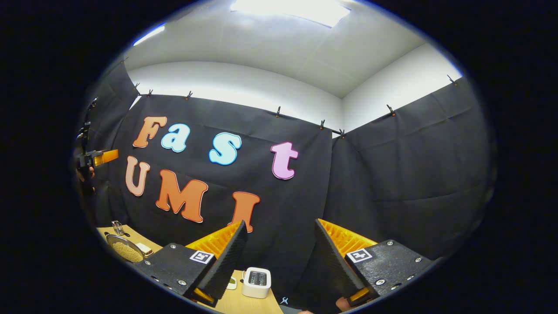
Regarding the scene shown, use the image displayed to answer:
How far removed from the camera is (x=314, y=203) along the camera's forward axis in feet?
2.88

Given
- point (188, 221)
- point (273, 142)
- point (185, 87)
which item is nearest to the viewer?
point (188, 221)

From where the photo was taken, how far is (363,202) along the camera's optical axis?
773 mm

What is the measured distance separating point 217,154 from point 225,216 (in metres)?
0.41

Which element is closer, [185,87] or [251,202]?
[251,202]

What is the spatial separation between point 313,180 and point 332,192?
0.20m

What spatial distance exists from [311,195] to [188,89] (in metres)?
2.26

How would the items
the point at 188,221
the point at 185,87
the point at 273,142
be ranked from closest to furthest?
the point at 188,221 → the point at 273,142 → the point at 185,87

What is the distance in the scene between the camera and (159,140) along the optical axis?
2.352 feet

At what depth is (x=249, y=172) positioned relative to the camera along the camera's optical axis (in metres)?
0.81

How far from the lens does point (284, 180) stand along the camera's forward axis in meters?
0.86

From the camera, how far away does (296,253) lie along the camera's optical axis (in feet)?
2.59

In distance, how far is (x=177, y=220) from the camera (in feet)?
2.06

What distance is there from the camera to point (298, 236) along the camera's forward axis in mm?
812

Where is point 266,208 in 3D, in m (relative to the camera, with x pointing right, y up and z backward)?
(-0.052, -0.240, -0.786)

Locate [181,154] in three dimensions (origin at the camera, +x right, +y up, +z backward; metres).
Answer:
(-0.578, 0.114, -0.736)

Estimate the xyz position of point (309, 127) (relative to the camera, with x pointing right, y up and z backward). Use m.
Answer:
(0.250, 0.370, -1.014)

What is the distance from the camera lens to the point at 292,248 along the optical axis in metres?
0.79

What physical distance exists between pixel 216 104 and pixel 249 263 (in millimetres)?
1246

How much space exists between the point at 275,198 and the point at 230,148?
0.43 m

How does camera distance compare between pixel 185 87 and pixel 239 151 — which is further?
pixel 185 87

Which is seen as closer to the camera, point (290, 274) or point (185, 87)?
point (290, 274)

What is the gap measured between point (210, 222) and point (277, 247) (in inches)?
17.17
